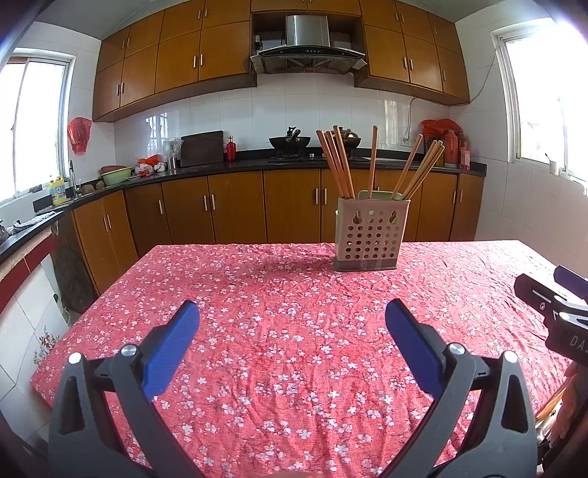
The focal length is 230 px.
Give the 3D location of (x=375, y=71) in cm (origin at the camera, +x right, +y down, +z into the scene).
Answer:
(62.4, -127.5, 127.9)

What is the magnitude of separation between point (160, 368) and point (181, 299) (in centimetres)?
30.3

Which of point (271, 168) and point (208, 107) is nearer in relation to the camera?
point (271, 168)

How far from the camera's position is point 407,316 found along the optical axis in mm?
87

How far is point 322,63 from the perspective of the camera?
4.400 ft

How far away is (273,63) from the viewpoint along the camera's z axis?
1.344 metres

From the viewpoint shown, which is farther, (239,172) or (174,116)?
(174,116)

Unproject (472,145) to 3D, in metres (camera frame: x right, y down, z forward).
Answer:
(1.676, -0.882, 1.480)

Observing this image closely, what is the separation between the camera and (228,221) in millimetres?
1488

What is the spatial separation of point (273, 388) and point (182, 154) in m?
2.027

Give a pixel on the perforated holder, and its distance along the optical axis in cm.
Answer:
(371, 237), 38.4 cm

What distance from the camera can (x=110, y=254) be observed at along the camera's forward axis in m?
1.193

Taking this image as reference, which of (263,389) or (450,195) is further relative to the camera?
(450,195)

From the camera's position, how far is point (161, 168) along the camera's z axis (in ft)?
5.682

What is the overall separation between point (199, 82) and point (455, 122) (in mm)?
2381

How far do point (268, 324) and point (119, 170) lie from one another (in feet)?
6.850

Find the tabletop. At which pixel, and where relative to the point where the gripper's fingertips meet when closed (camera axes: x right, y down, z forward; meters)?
(279, 324), offset (-0.018, 0.078, 0.159)

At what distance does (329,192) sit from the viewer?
4.732 ft

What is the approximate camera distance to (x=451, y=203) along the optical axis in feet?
4.845
